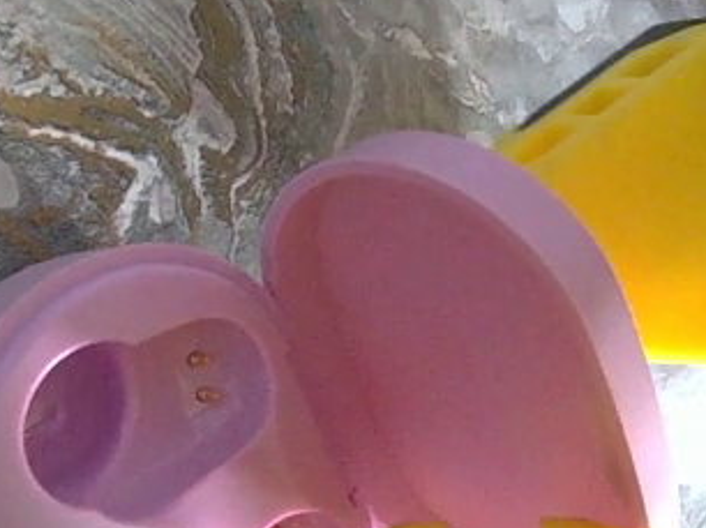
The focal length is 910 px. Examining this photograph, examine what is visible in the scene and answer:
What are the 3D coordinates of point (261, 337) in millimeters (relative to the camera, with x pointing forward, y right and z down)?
(98, -9, 8)

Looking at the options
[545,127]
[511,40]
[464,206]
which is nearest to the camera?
[464,206]

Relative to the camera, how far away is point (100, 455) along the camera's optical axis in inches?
3.54

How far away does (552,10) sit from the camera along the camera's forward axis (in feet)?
0.548

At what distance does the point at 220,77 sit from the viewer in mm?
113

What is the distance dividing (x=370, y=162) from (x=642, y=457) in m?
0.038

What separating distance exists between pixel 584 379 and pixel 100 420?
0.046 metres

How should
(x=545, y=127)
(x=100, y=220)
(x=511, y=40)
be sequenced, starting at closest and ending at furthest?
(x=100, y=220)
(x=545, y=127)
(x=511, y=40)

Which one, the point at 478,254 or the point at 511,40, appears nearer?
the point at 478,254

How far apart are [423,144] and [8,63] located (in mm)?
42

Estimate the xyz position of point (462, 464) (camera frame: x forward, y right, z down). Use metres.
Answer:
(0.101, 0.012, 0.022)

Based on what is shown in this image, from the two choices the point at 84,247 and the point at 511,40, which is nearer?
the point at 84,247

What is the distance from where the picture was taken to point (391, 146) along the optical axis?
0.290 feet

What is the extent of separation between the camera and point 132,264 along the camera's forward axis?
8.8 cm

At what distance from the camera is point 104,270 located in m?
0.086

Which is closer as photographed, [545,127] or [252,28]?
[252,28]

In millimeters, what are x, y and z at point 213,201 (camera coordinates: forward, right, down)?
(112, -17, -8)

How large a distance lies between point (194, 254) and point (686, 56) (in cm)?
8.1

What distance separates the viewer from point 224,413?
9.7 cm

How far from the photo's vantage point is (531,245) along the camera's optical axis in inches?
3.08

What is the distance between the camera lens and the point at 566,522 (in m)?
0.085

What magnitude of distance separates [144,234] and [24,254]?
14 millimetres

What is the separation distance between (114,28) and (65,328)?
38 millimetres
